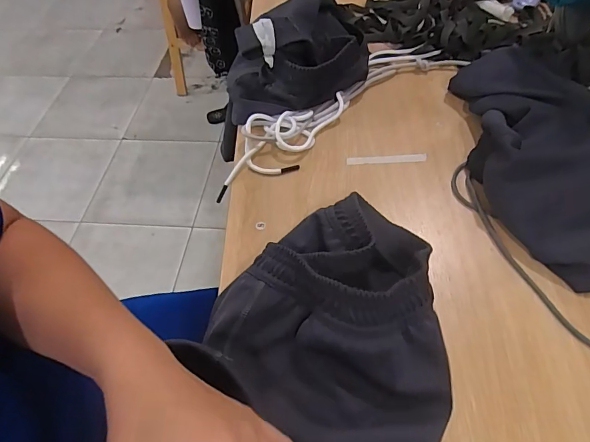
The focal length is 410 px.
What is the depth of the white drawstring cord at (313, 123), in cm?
55.1
